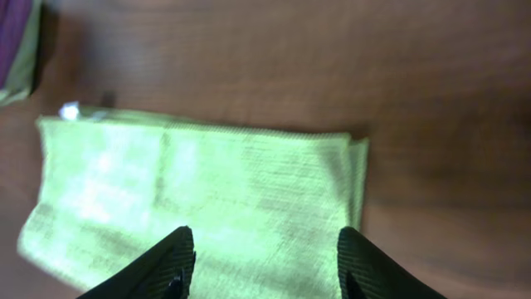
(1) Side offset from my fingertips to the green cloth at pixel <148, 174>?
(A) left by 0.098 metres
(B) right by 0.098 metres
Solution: (A)
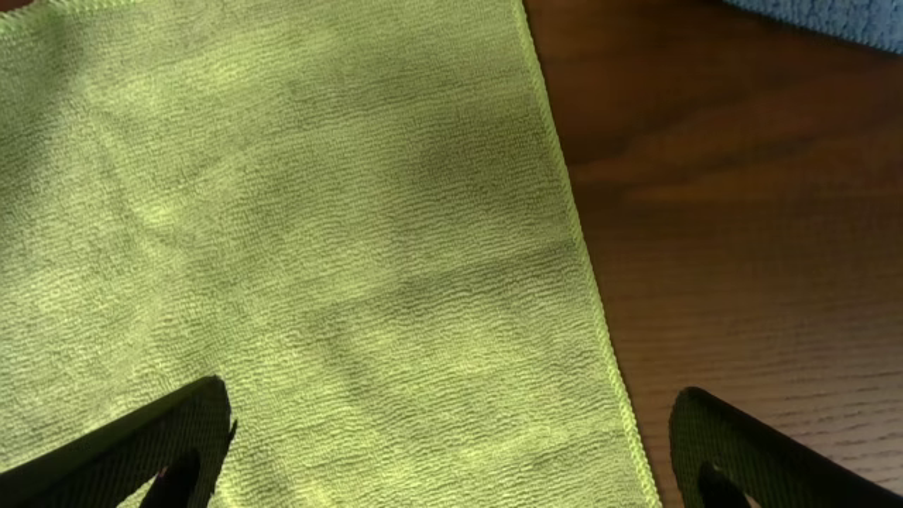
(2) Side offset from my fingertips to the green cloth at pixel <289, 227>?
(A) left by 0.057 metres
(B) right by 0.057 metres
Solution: (A)
